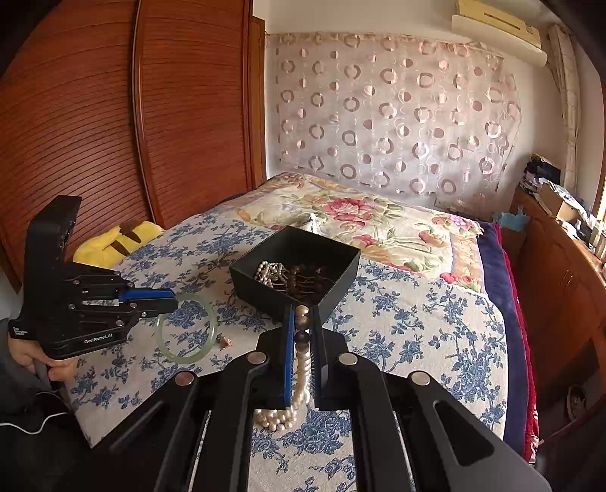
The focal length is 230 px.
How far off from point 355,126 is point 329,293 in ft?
6.539

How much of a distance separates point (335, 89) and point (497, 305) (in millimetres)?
2001

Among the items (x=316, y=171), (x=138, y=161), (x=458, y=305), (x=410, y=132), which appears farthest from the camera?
(x=316, y=171)

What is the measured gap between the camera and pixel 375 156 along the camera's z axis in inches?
73.51

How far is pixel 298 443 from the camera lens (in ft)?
0.535

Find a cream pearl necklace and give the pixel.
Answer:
[299, 382]

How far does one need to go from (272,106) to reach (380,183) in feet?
4.332

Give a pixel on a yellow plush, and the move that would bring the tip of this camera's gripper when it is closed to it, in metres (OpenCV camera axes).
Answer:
(114, 242), offset (-0.601, -0.077, 0.439)

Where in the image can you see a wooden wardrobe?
(95,113)

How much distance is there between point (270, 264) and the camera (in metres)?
0.345

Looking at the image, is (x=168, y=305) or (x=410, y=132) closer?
(x=168, y=305)

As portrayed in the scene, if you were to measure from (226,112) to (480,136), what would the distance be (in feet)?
6.213

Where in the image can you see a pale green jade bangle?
(188, 329)

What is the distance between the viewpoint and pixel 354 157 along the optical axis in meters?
1.963

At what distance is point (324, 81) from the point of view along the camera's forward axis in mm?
1663

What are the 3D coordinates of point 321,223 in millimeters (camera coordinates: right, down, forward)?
(91, -148, 1084)

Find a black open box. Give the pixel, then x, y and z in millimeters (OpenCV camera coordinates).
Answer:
(299, 272), at (-3, 25, 340)

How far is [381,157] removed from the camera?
1853 mm

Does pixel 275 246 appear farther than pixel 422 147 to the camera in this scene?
No

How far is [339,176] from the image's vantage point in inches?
83.63

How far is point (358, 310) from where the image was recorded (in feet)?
0.984

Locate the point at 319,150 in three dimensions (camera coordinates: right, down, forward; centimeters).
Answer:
(16.5, -100.7, 207.6)
